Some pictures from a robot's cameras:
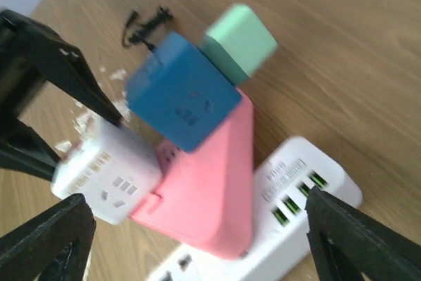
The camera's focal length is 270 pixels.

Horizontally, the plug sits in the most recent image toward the left.
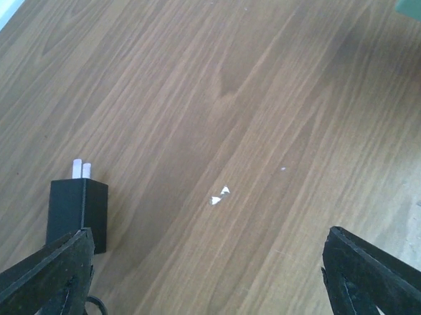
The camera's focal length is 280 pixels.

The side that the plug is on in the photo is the left.
